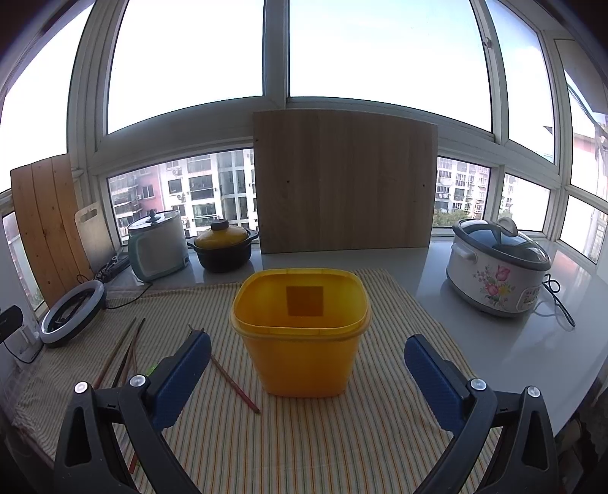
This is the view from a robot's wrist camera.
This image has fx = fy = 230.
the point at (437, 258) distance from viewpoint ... 64.6 centimetres
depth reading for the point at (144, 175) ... 63.3 centimetres
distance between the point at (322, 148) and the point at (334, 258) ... 30.7 centimetres
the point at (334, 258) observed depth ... 65.2 centimetres
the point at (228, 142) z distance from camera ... 58.0 centimetres
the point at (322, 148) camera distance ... 57.6 centimetres
